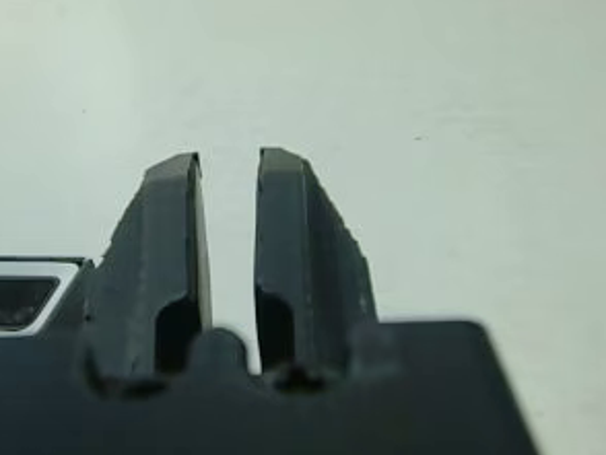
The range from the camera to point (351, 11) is 484 millimeters.
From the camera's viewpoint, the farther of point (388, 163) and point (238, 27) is point (238, 27).
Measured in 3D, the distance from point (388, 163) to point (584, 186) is 84 millimeters.
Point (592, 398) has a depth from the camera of 188 millimeters.
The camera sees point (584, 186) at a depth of 270 millimeters.
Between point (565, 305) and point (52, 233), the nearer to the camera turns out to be point (565, 305).
